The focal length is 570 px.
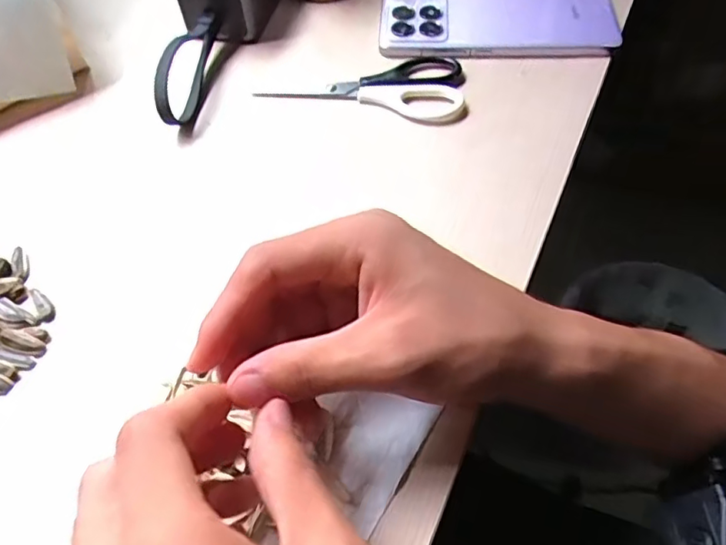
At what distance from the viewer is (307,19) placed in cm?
40.9

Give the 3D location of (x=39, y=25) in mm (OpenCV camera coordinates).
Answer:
(-196, -150, 348)

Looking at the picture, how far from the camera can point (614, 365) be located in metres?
0.214

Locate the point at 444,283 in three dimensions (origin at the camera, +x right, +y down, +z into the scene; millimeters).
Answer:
(29, 4, 206)

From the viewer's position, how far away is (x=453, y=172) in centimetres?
37.3

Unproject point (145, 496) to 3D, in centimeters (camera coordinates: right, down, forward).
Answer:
(-5.3, 5.5, 14.0)

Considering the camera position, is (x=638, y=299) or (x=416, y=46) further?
(x=638, y=299)

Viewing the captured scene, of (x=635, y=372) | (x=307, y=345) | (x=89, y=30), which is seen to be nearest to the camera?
(x=307, y=345)

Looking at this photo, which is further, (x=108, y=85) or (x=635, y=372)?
(x=108, y=85)

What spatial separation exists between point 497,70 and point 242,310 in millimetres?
255

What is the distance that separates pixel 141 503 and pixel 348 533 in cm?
5.6

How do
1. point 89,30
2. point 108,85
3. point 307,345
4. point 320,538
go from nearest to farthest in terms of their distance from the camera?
1. point 320,538
2. point 307,345
3. point 108,85
4. point 89,30

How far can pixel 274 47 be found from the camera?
0.398 m

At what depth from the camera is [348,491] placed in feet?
0.743

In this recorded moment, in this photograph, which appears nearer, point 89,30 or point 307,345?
point 307,345

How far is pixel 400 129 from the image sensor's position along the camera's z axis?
35.5 centimetres

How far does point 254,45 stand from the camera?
399 mm

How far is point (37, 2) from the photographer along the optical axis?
1.127 ft

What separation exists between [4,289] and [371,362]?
0.200m

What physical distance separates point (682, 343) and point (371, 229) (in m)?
0.141

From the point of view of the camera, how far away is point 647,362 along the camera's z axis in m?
0.222

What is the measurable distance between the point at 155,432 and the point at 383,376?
0.073 metres
